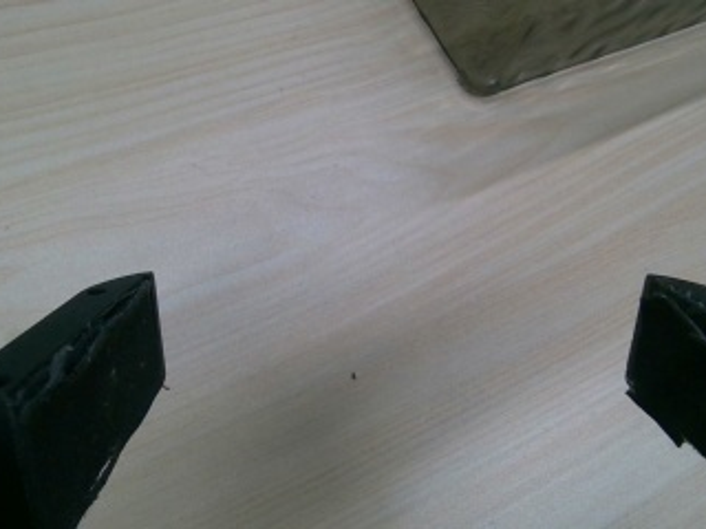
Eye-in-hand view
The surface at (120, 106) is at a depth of 179 mm.
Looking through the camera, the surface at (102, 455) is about 72 mm away.
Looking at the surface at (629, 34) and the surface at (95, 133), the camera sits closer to the surface at (95, 133).
